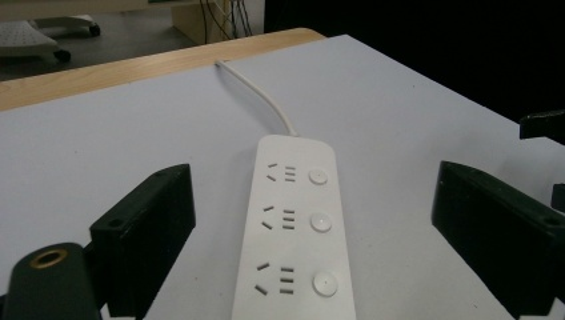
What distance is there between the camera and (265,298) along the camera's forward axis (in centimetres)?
15.7

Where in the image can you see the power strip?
[293,226]

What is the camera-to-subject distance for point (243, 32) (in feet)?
5.09

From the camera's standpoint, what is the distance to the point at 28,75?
1277 mm

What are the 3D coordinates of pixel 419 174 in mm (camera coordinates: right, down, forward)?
(139, 14, 295)

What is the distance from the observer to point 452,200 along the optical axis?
8.7 cm

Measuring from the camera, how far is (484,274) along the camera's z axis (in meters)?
0.08

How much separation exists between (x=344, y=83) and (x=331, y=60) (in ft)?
0.23

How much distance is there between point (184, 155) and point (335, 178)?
0.14 meters

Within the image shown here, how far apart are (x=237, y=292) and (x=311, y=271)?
4.4cm

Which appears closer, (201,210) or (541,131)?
(201,210)

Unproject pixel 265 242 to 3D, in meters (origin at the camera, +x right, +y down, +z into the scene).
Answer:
(-0.011, 0.051, 0.181)

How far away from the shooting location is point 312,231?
19.2 cm

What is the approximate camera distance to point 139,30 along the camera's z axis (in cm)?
176.2

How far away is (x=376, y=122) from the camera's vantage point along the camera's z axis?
1.152ft

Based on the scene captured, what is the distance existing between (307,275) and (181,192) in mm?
108

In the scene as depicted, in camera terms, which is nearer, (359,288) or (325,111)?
(359,288)

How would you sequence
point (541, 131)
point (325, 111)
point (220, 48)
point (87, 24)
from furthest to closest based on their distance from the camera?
1. point (87, 24)
2. point (220, 48)
3. point (325, 111)
4. point (541, 131)
